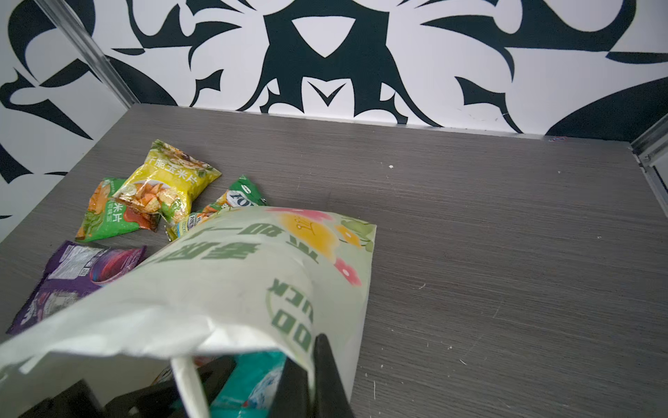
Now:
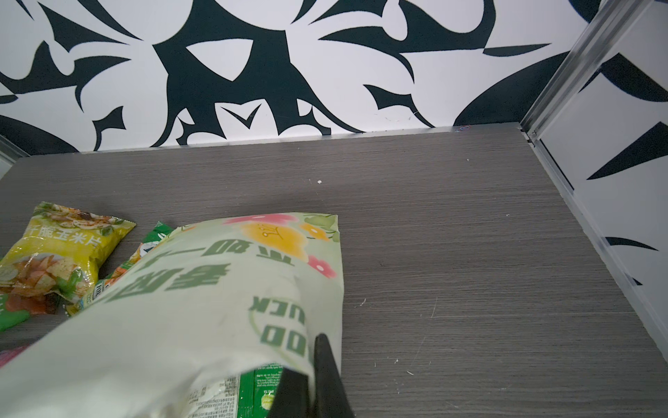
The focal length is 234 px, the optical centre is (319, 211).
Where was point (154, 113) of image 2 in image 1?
[247, 79]
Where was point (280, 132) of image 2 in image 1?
[356, 113]
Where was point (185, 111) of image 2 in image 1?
[274, 81]
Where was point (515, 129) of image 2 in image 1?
[625, 149]
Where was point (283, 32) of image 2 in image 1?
[386, 14]
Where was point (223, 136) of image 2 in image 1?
[302, 110]
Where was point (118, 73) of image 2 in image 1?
[227, 39]
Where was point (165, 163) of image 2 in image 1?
[248, 126]
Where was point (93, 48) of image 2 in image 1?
[213, 13]
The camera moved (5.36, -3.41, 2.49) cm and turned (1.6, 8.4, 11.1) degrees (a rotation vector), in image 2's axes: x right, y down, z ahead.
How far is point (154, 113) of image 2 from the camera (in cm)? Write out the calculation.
In image 1: (247, 79)
Lens distortion: small, but non-square pixels can throw off triangulation
Depth by eye ≈ 49.6 cm
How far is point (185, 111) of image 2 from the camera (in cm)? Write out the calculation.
In image 1: (274, 81)
Lens distortion: small, but non-square pixels can throw off triangulation
Depth by eye ≈ 49.1 cm
